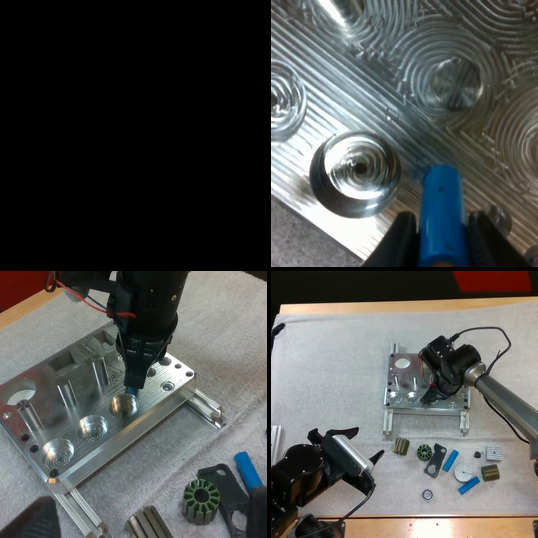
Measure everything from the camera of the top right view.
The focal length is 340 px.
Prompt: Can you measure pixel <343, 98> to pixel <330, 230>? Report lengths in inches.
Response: 2.4

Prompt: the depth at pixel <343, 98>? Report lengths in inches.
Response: 5.9

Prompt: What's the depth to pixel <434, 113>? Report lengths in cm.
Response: 15.2

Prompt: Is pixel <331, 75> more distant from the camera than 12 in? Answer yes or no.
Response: No.

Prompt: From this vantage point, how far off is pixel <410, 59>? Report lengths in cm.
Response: 14.8

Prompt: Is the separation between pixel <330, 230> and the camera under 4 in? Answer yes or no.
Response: No.

